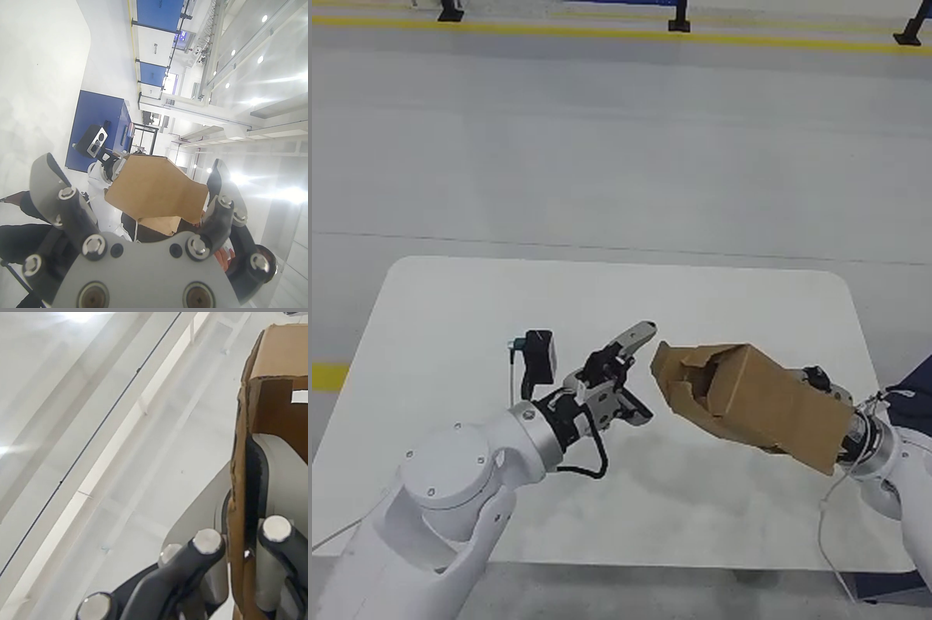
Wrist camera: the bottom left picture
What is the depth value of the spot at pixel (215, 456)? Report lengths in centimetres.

415.9 cm

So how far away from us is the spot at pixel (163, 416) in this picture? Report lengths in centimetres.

451.9 cm

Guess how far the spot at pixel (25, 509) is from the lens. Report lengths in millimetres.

4574 mm

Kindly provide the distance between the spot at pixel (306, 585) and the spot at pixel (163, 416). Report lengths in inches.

178.1 in

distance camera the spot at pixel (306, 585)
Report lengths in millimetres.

64 mm

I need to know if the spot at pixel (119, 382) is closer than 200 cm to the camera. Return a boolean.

False

